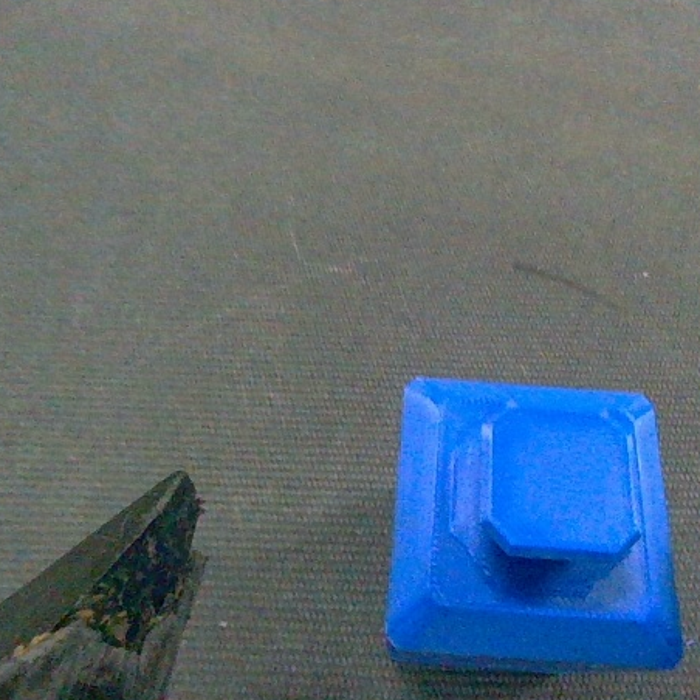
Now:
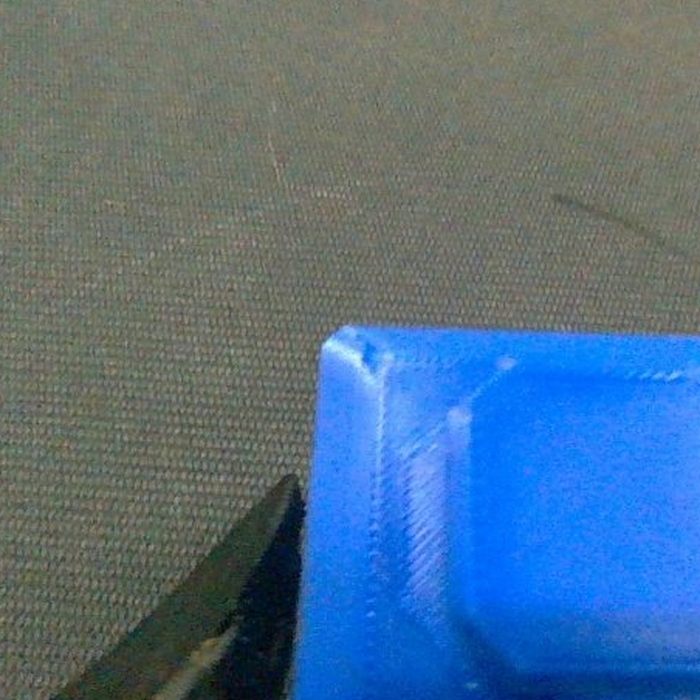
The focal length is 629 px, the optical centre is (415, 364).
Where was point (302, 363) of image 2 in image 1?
[326, 402]
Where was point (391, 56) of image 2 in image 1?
[381, 155]
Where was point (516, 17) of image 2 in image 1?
[480, 119]
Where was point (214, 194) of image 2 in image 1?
[249, 272]
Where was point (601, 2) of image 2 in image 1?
[548, 103]
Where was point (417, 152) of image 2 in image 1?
[406, 233]
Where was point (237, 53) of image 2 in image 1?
[259, 157]
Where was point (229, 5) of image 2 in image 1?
[251, 117]
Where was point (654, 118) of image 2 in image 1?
[591, 198]
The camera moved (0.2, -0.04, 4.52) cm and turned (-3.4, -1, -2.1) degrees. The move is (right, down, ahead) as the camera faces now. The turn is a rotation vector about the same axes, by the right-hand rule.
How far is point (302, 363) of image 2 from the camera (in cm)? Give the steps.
Match in image 1: (326, 402)
Lens distortion: small
Corrected for the turn = (326, 402) rotated by (3.4, 1, 2.1) degrees = (337, 362)
Parallax in x = 337 - 302 = 35 px
Pixels from centre = 337 - 415 = -78 px
Depth = (focal length * move right - pixels from centre * move ahead) / parallax = (629 * 0.2 - (-78) * 4.52) / 35 = (125.8 - (-352.56)) / 35 = 478.36 / 35 = 13.7 cm
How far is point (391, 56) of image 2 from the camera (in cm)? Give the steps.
Match in image 1: (381, 155)
Lens distortion: small
Corrected for the turn = (381, 155) rotated by (3.4, 1, 2.1) degrees = (400, 112)
Parallax in y = 112 - 56 = 56 px
Pixels from centre = 112 - 364 = -252 px
Depth = (focal length * move down - pixels from centre * move ahead) / parallax = (629 * (-0.04) - (-252) * 4.52) / 56 = (-25.16 - (-1139.04)) / 56 = 1113.88 / 56 = 19.9 cm
